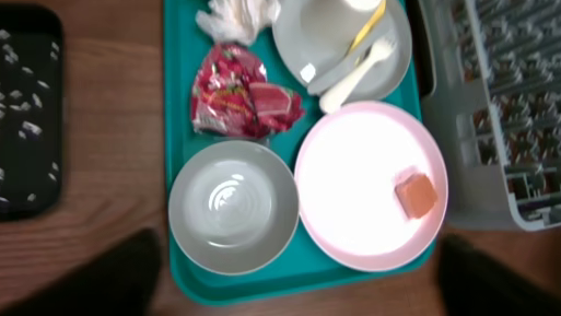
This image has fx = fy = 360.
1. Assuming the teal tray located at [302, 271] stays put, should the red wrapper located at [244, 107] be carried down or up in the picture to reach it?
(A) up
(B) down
(B) down
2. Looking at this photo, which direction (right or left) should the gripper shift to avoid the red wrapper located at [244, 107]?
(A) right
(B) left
(A) right
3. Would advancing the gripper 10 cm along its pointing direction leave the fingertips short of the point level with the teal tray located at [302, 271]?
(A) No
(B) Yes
(B) Yes
